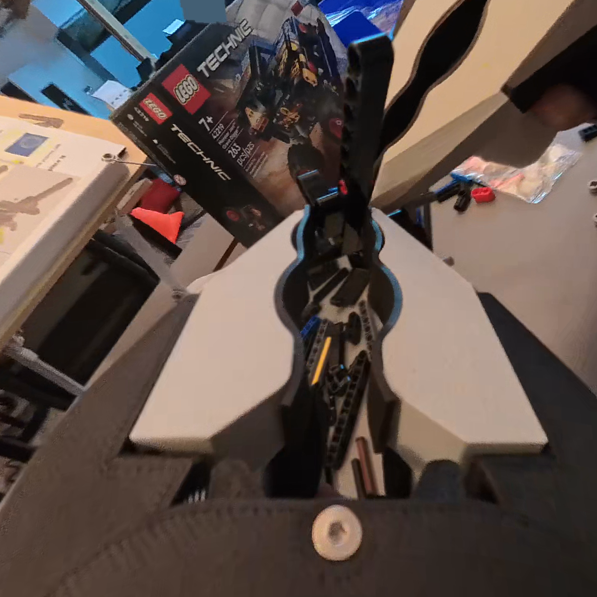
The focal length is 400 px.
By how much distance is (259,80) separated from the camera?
0.350 m

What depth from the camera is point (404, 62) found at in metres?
0.132

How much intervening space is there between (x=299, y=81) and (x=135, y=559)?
418 millimetres

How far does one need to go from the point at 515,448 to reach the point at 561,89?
10.6cm

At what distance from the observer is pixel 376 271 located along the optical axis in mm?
103

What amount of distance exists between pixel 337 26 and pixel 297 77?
128mm

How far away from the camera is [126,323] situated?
1454 millimetres

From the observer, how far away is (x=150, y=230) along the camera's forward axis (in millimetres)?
2070

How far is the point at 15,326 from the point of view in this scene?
31.2 centimetres

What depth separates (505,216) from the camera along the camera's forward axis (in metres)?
0.250

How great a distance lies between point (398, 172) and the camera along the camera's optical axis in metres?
0.133

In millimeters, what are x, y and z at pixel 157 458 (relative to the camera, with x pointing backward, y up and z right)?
(-67, -24, -21)

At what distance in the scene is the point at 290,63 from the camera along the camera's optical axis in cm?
38.2

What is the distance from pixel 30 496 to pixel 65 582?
0.017m

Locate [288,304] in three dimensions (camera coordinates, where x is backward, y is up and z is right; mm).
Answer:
(-98, -1, -2)

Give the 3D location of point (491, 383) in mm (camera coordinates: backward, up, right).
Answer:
(-71, -15, 35)

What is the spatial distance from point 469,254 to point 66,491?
0.814ft
